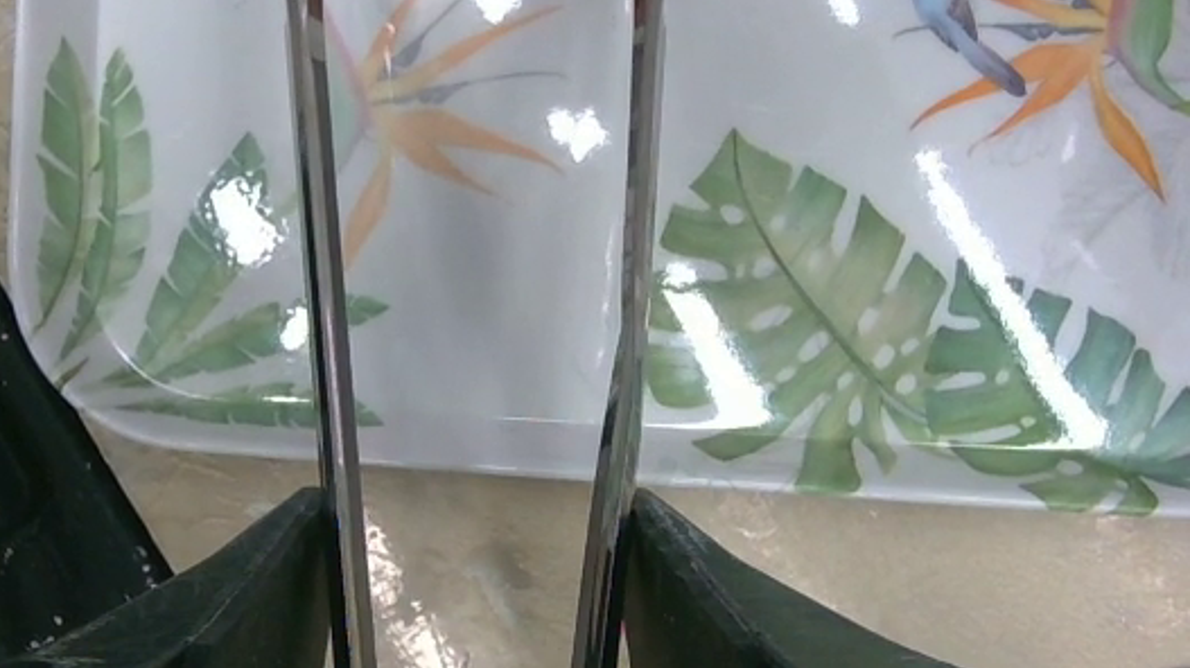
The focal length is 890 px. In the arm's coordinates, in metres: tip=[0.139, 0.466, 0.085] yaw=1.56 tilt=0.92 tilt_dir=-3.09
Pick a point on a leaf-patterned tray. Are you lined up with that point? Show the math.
Leaf-patterned tray: pixel (926, 183)
Going straight down, the gripper lands at: (502, 487)
Offset right in the image ≈ 0.097 m
Offset up in the image ≈ 0.070 m
Image right, in the arm's axes = (cos(yaw), sin(yaw)) = (cos(1.56), sin(1.56)) = (0.011, 1.000)
Image up, in the arm's axes = (-sin(yaw), cos(yaw)) = (-1.000, 0.011)
Move = offset right × image right + offset up × image up = 0.097 × (0.011, 1.000) + 0.070 × (-1.000, 0.011) = (-0.069, 0.098) m
Goal = tip + move = (0.139, 0.466) + (-0.069, 0.098) = (0.070, 0.564) m
Length of the move = √((-0.069)² + 0.098²) = 0.120 m
Lined up (within 0.02 m)? 0.120 ≥ 0.02, so no
